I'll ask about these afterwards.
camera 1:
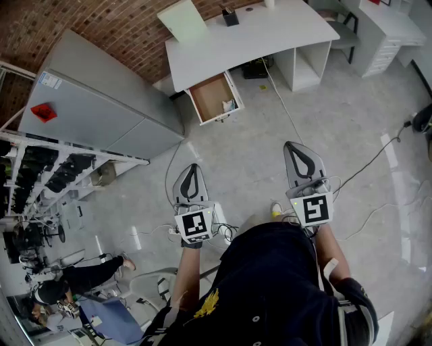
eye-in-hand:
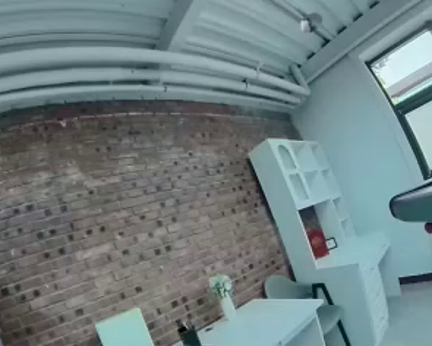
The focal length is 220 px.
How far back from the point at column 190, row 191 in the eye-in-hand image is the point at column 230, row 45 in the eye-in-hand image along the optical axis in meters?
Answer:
0.59 meters, approximately.
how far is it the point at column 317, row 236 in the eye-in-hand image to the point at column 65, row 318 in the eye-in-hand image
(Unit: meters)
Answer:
That's roughly 2.11 meters.
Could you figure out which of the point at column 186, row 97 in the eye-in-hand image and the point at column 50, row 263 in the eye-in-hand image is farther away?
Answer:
That's the point at column 186, row 97 in the eye-in-hand image.
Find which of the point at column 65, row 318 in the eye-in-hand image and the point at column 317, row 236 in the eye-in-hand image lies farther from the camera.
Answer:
I'd go with the point at column 317, row 236 in the eye-in-hand image.
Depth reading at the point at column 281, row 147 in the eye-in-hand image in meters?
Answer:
Looks like 2.05 meters.
